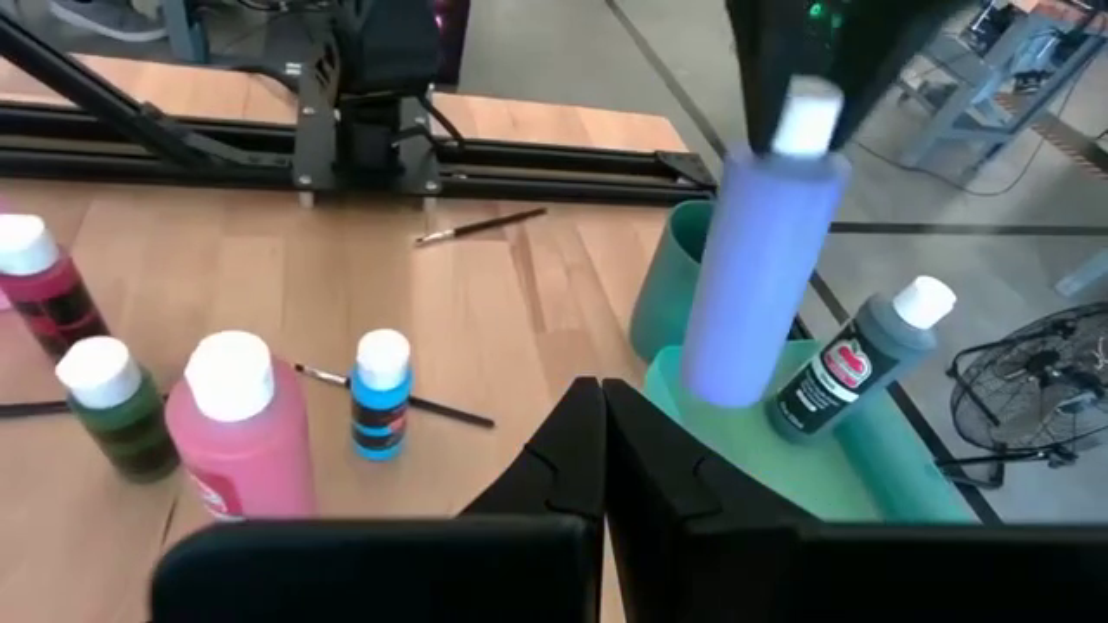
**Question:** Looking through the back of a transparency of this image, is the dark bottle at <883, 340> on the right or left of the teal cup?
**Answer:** left

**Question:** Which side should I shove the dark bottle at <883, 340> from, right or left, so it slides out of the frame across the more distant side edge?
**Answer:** right

